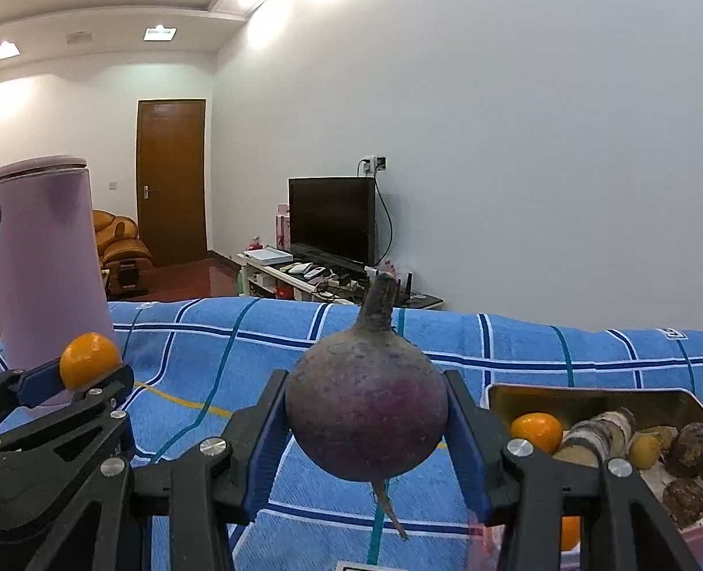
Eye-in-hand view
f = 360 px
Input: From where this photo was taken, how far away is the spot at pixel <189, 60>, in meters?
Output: Approximately 3.437 m.
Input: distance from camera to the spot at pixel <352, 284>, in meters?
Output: It's roughly 1.677 m from the lens.
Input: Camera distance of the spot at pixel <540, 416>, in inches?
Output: 8.4 in or so.
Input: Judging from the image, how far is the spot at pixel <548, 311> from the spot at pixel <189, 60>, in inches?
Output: ~182.4 in
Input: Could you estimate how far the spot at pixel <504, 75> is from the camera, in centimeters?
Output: Its depth is about 113.3 cm.
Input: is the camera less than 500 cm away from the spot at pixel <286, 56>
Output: Yes.
